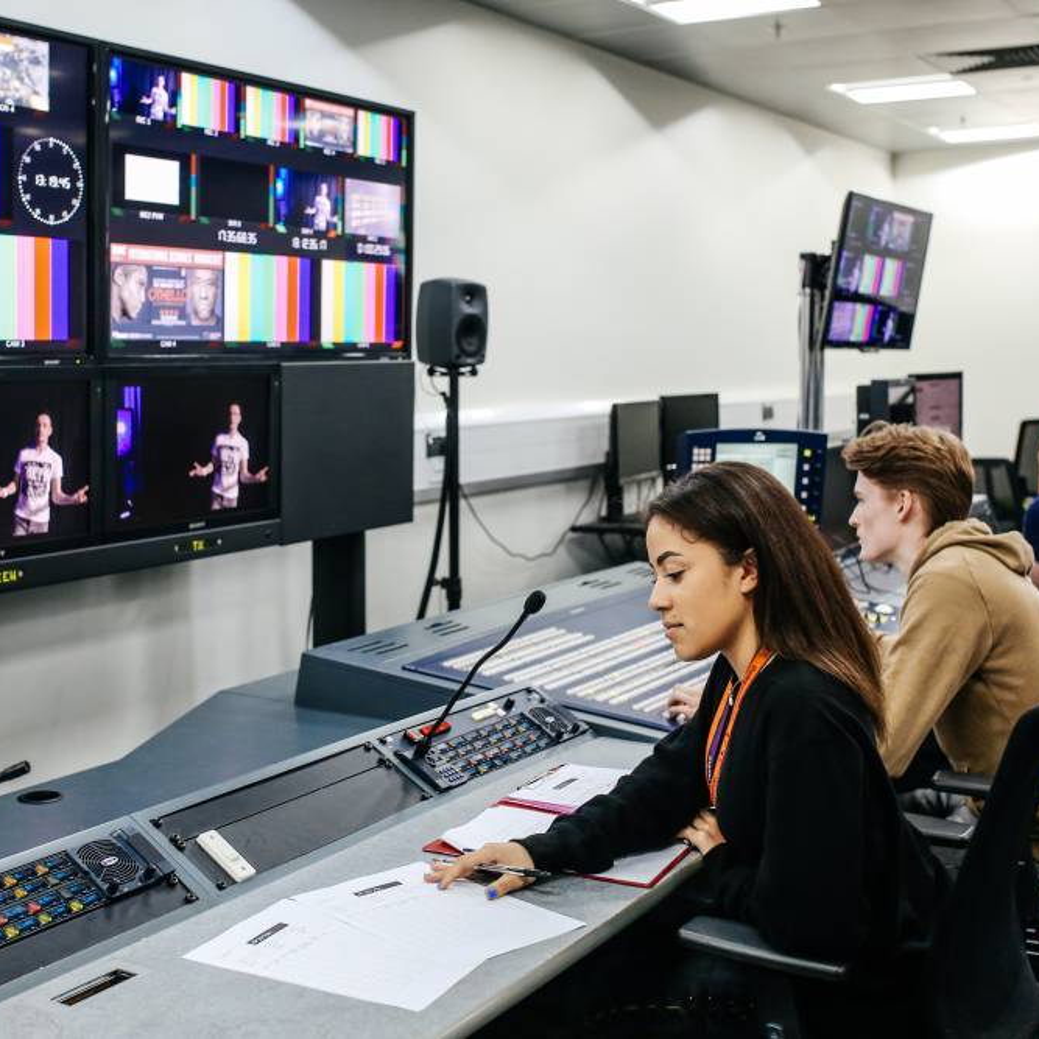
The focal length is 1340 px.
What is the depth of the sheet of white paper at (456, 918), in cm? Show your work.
Edge pixels: (296, 898), (582, 923)
Real span ≈ 32.8 cm
Apparent span = √((582 − 296)² + (923 − 898)²) = 287 px
Depth = focal length × real span ÷ apparent span = 1340 × 32.8 ÷ 287 = 153.1 cm
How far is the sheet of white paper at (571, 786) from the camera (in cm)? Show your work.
Edge pixels: (502, 801), (626, 771)
Real span ≈ 18.6 cm
Apparent span = √((626 − 502)² + (801 − 771)²) = 128 px
Depth = focal length × real span ÷ apparent span = 1340 × 18.6 ÷ 128 = 194.7 cm
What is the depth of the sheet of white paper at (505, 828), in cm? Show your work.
Edge pixels: (441, 840), (548, 813)
Real span ≈ 14.6 cm
Apparent span = √((548 − 441)² + (840 − 813)²) = 110 px
Depth = focal length × real span ÷ apparent span = 1340 × 14.6 ÷ 110 = 177.9 cm
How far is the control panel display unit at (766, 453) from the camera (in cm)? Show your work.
Edge pixels: (678, 462), (825, 475)
Real span ≈ 38.0 cm
Apparent span = √((825 − 678)² + (475 − 462)²) = 148 px
Depth = focal length × real span ÷ apparent span = 1340 × 38.0 ÷ 148 = 344.1 cm
